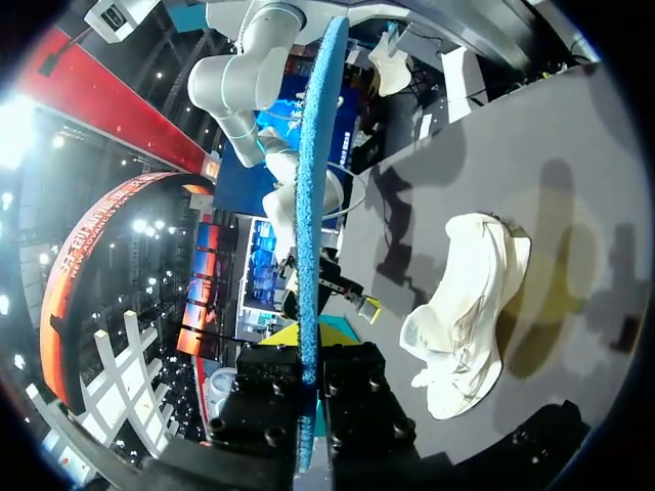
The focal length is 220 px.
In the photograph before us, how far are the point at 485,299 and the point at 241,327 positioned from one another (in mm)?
6966

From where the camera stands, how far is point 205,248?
613.1 centimetres

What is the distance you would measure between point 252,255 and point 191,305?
8.878 feet

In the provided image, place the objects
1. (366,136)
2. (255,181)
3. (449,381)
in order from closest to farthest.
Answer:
(449,381) → (255,181) → (366,136)

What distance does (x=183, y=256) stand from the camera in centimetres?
600.5

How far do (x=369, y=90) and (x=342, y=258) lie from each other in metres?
3.563

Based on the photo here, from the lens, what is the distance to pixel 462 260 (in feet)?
0.755

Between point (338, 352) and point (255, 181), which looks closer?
point (338, 352)

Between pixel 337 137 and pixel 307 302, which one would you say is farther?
pixel 337 137

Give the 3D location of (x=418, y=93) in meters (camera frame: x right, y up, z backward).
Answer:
(0.978, 1.510, -1.610)

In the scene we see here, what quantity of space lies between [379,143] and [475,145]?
8.805 feet

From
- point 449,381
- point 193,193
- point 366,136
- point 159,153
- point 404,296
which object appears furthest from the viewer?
point 193,193

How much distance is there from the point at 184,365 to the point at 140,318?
8.038ft

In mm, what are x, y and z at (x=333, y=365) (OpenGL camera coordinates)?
(5, -45, -72)

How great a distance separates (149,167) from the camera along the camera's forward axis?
386.5cm

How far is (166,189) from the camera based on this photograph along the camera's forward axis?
181.61 inches

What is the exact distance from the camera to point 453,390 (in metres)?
0.183

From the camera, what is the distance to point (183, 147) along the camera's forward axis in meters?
4.598

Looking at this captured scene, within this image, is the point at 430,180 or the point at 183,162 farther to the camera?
the point at 183,162

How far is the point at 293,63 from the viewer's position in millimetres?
3742

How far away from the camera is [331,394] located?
63 millimetres

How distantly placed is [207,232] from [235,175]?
4732 mm

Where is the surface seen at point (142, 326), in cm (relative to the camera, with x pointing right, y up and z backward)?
(-498.5, -231.0, -423.8)
